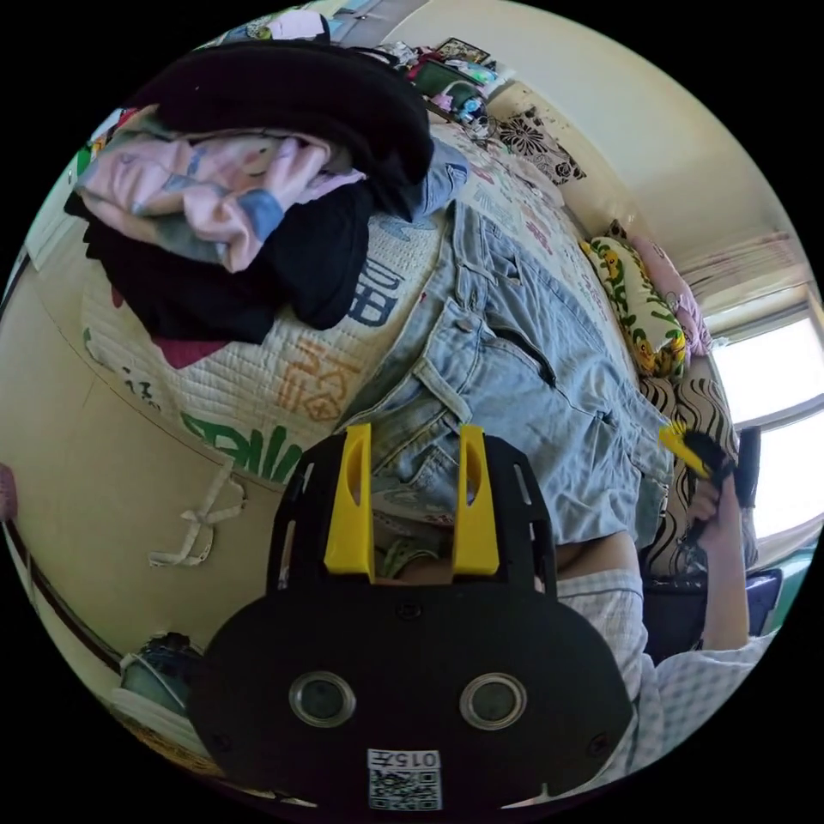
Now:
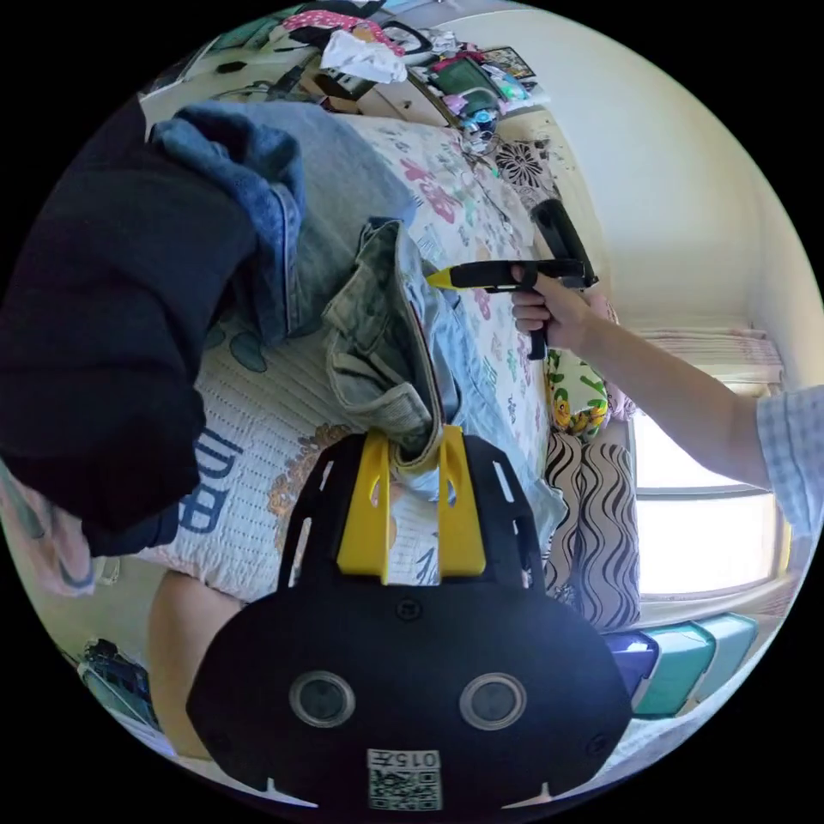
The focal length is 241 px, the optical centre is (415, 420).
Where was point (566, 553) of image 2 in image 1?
[682, 498]
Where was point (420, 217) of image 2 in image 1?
[468, 179]
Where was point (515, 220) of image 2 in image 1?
[540, 185]
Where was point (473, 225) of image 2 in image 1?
[508, 189]
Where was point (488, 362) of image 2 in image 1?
[566, 286]
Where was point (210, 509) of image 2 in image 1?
[379, 310]
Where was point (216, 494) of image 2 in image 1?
[385, 301]
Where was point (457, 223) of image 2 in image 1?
[496, 185]
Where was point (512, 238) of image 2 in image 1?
[544, 201]
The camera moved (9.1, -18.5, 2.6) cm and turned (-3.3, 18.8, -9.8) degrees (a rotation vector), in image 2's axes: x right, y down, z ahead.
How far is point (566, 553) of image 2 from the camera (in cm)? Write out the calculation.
Same point in image 1: (682, 498)
Lens distortion: too large to triangulate
Estimated depth ≈ 95.9 cm
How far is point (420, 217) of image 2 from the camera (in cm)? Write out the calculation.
Same point in image 1: (468, 179)
Lens distortion: too large to triangulate
Estimated depth ≈ 36.2 cm
